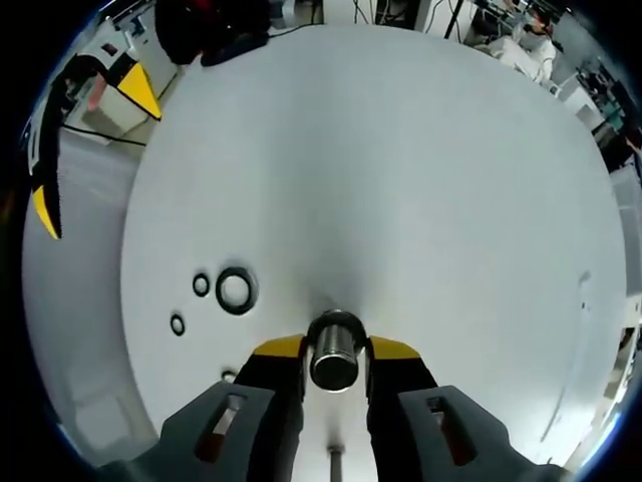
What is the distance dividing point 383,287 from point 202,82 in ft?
1.082

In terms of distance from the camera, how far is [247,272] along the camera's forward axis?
141 mm

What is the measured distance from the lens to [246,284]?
140 mm

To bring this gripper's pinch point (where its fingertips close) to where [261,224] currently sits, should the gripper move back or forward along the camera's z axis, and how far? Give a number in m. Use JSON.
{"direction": "forward", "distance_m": 0.022}

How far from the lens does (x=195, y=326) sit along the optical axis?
0.136m

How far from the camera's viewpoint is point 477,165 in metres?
0.150

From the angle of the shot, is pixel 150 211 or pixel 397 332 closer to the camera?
pixel 397 332

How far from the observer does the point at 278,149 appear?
15.8 cm

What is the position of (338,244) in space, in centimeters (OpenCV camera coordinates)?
(0.7, -0.1, 14.2)

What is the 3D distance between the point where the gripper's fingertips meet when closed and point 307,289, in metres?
0.040

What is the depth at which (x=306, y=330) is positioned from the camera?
133mm

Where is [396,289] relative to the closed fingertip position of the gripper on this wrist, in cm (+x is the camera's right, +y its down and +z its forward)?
(4.2, -3.3, 1.0)

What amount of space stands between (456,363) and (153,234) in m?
0.282

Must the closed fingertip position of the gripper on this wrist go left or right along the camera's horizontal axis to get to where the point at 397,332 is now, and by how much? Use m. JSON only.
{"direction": "right", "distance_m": 0.043}

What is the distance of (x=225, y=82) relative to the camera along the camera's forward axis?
182 millimetres

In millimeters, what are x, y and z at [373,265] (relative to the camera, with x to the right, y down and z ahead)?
(30, 13, 139)

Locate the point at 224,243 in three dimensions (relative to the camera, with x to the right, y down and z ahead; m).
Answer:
(-0.078, -0.002, 0.146)

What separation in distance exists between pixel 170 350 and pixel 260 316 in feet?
0.338

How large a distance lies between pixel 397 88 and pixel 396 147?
84 mm

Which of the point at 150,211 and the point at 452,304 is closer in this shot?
the point at 452,304

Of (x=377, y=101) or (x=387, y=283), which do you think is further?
(x=377, y=101)

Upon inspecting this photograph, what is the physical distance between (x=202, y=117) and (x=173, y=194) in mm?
93

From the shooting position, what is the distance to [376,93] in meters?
0.166

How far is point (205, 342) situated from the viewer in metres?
0.134

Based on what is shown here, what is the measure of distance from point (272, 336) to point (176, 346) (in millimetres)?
95
